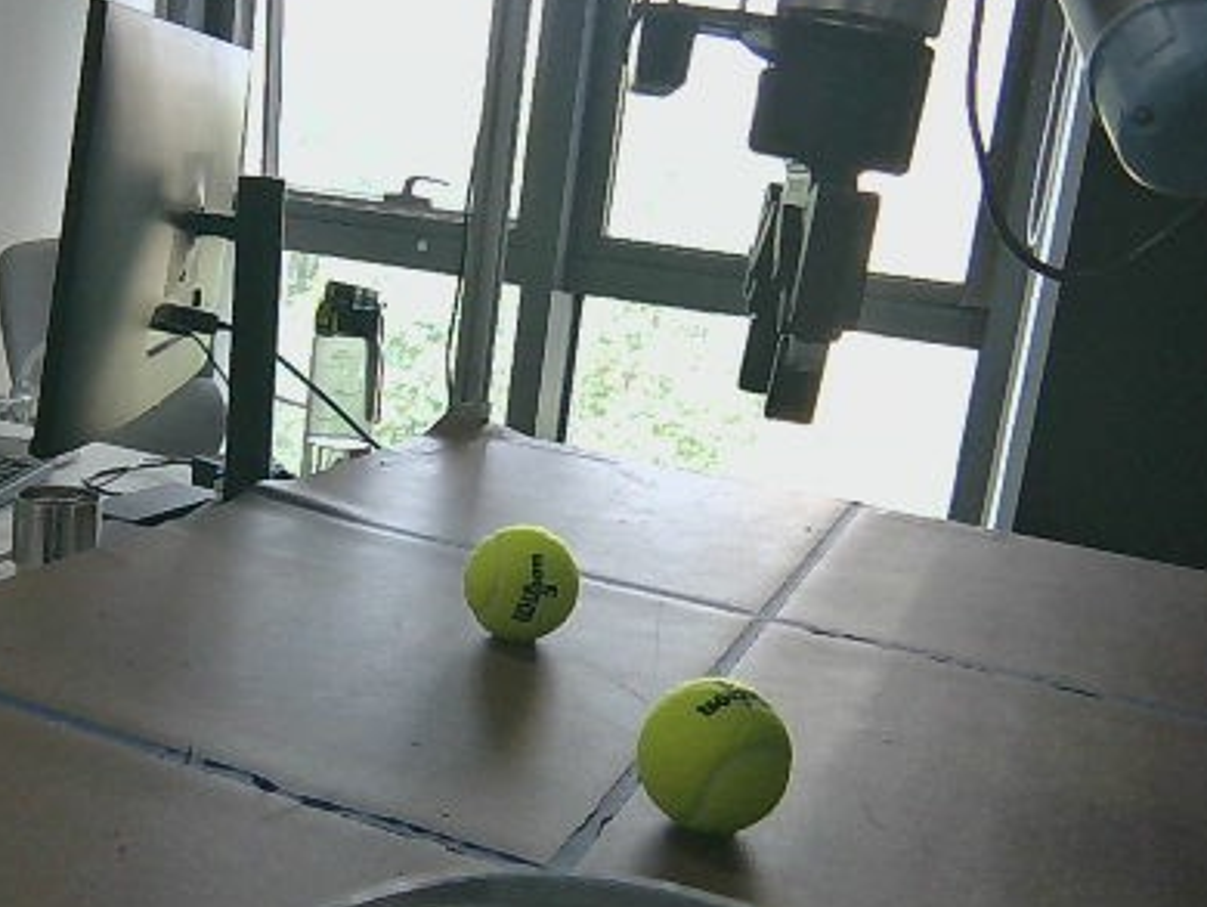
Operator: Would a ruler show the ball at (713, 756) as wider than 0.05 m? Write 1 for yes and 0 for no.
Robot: 1
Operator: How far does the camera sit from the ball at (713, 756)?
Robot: approx. 607 mm
